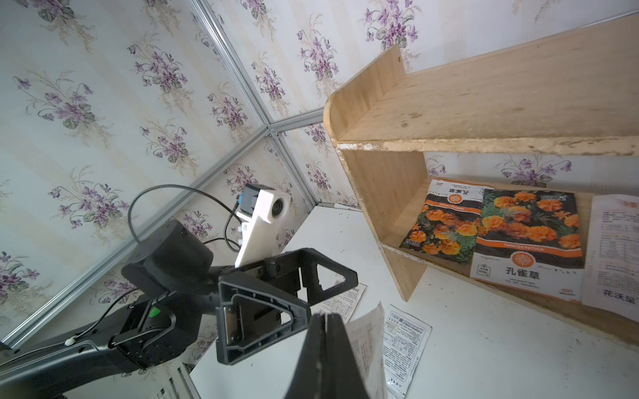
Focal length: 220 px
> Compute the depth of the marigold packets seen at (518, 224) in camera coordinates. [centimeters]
Approx. 34.1 centimeters
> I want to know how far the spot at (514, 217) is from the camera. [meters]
Approx. 0.350 meters
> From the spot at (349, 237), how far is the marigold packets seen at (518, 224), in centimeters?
Approx. 50.2 centimeters
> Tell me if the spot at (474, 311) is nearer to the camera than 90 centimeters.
Yes
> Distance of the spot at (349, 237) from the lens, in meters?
Approx. 0.792 meters
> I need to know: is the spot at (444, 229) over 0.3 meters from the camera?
Yes
